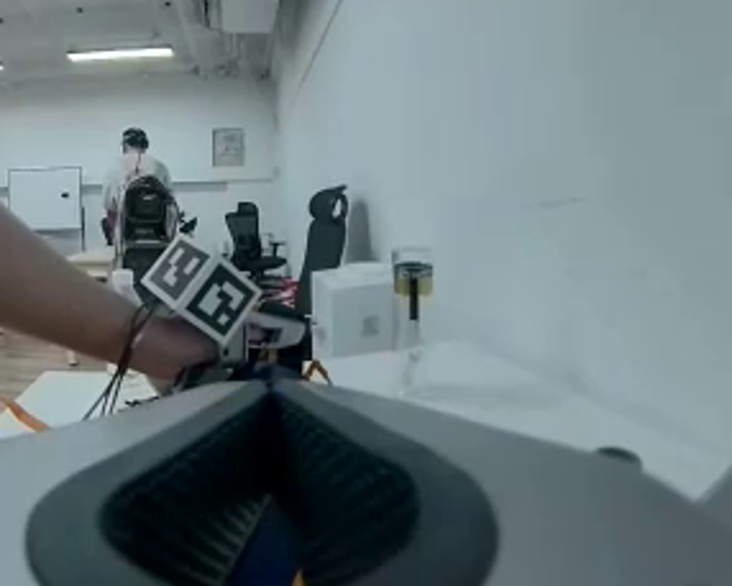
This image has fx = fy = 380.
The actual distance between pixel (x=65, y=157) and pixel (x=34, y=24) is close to one hundred sixty-nine centimetres.
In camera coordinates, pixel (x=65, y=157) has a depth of three hundred fifty-nine centimetres.
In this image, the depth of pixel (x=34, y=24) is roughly two hundred fifty-five centimetres.
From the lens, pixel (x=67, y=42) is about two hundred ninety-four centimetres away.
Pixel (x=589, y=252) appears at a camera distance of sixty-two centimetres.
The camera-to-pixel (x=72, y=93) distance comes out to three hundred forty-two centimetres.
